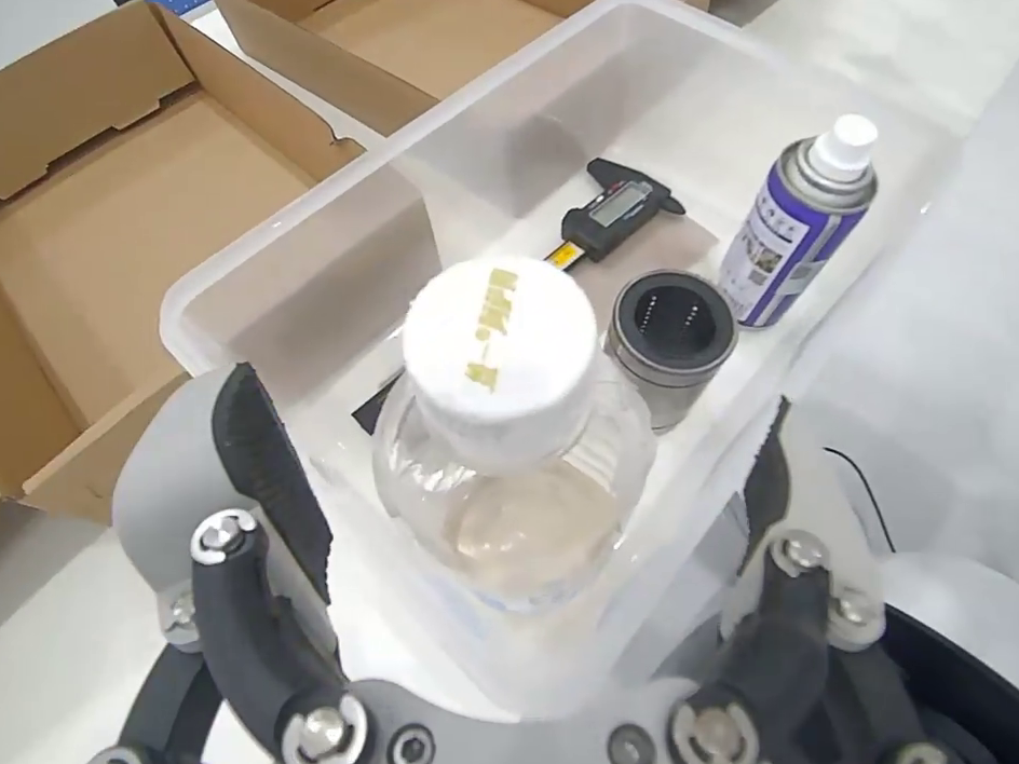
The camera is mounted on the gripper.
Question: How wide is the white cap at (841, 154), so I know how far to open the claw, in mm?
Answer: 21 mm

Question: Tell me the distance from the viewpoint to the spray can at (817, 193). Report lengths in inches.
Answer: 8.3 in

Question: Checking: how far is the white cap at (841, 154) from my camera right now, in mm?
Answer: 200 mm

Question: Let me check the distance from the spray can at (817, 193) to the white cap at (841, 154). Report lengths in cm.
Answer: 1.6 cm

